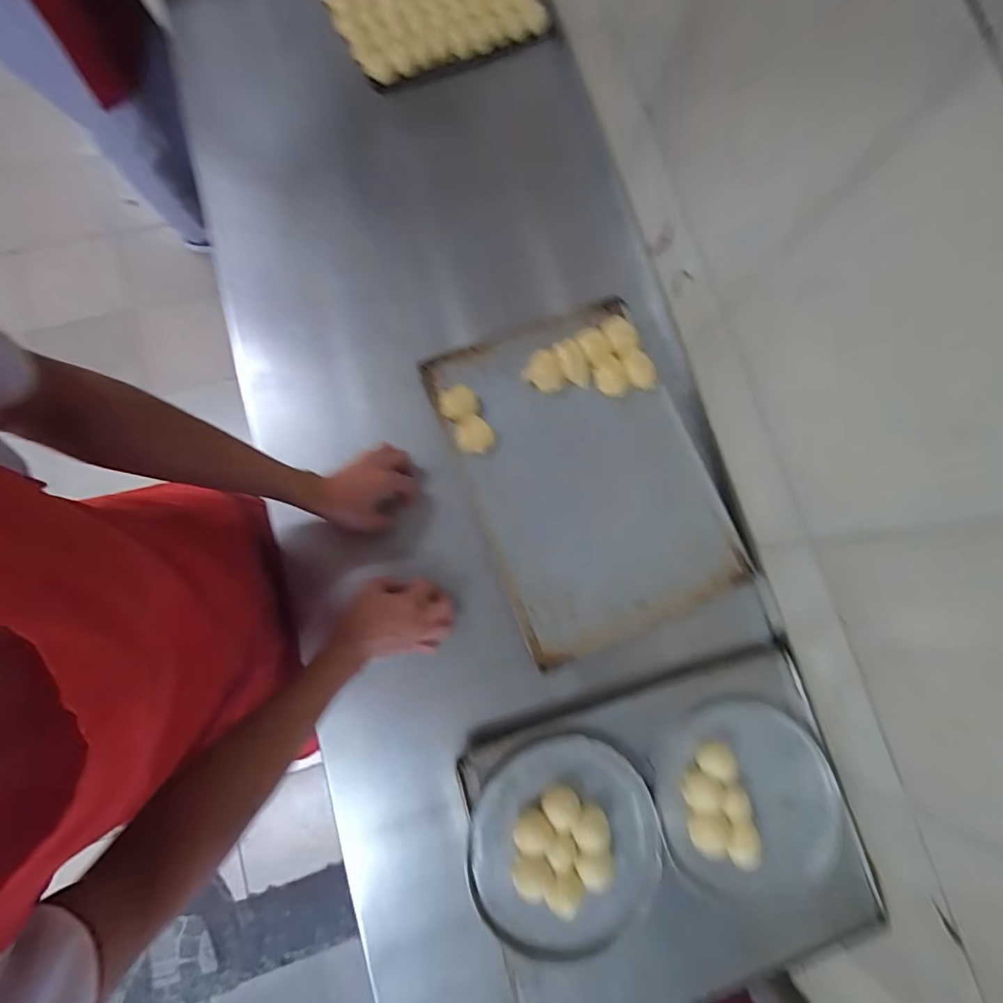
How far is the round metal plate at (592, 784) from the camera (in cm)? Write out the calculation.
Opposite edges: (567, 734), (567, 959)
Actual size ≈ 26.1 cm
Size in pixels = 959 - 734 = 225 px
Focal length ≈ 460 px
Distance = focal length × actual size / size in pixels = 460 × 26.1 / 225 = 53.4 cm
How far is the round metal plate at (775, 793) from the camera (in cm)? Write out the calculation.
Opposite edges: (749, 699), (749, 900)
Actual size ≈ 24.3 cm
Size in pixels = 900 - 699 = 201 px
Distance = focal length × actual size / size in pixels = 460 × 24.3 / 201 = 55.6 cm
